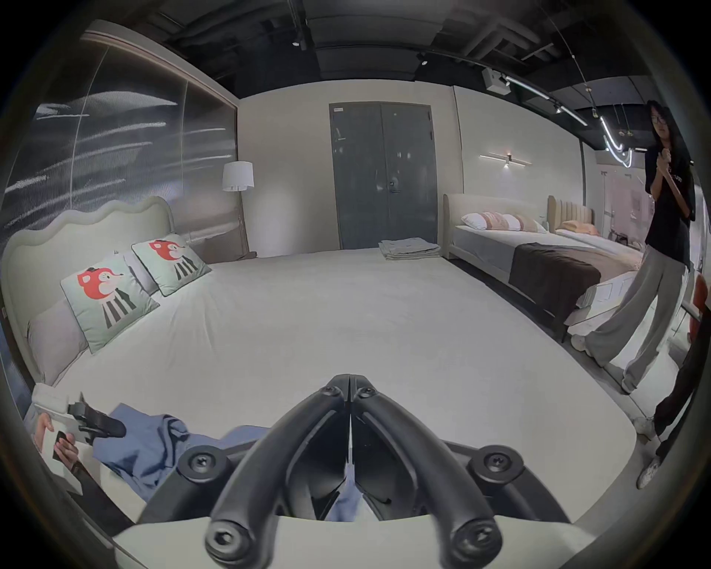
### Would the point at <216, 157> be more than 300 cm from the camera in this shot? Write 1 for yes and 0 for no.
0

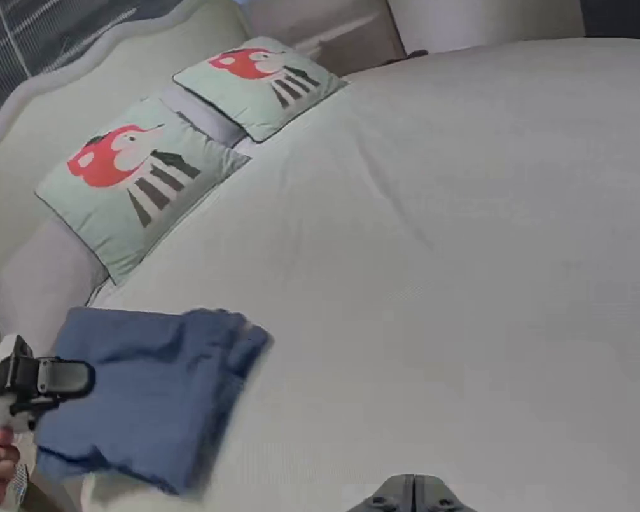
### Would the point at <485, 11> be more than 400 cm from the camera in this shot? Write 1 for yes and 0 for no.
0

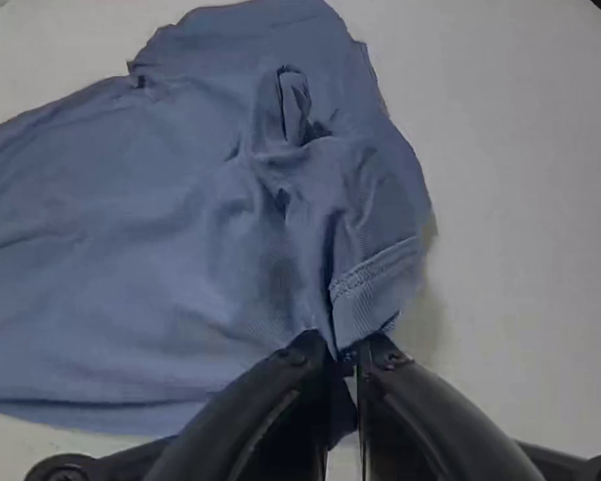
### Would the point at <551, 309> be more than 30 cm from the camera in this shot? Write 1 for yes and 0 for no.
0

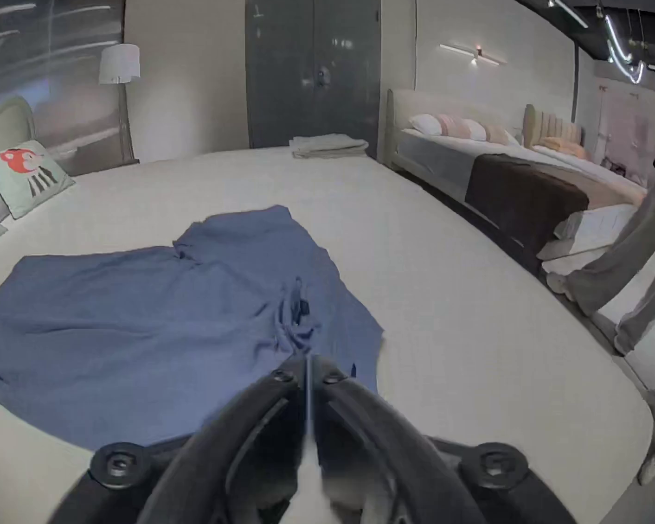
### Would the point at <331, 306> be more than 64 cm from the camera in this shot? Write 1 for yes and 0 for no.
0

